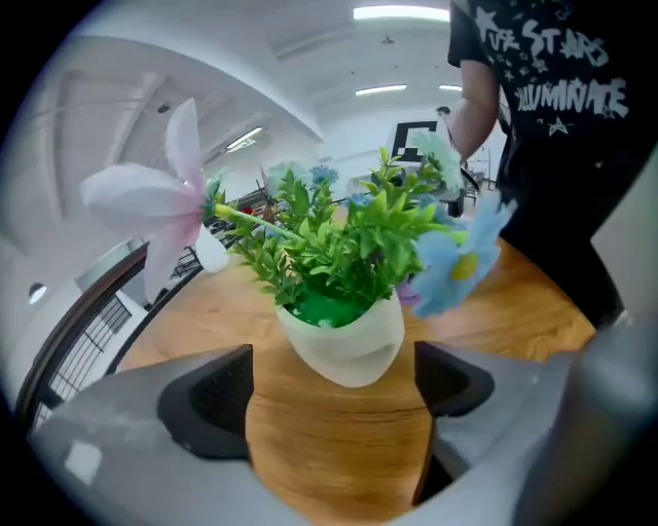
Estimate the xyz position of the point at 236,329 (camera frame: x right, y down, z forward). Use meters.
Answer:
(-0.162, 0.107, 0.227)

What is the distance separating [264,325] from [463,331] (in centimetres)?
26.4

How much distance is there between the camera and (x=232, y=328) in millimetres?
232

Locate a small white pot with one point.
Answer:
[345, 338]

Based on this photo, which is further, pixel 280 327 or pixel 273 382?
pixel 280 327

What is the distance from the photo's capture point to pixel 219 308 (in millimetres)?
290

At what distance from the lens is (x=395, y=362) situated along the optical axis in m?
0.133

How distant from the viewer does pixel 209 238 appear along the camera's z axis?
0.450 m

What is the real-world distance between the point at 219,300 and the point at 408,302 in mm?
391

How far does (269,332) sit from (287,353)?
0.051 m

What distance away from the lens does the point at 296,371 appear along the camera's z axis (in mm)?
152

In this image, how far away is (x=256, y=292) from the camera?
11.98 inches

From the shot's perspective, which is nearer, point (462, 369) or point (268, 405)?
point (462, 369)

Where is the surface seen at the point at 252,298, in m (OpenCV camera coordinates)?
(-0.164, 0.066, 0.291)

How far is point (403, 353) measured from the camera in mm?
137

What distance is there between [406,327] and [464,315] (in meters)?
0.071

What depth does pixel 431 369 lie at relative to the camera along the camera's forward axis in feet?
0.252

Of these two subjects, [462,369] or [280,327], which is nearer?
[462,369]
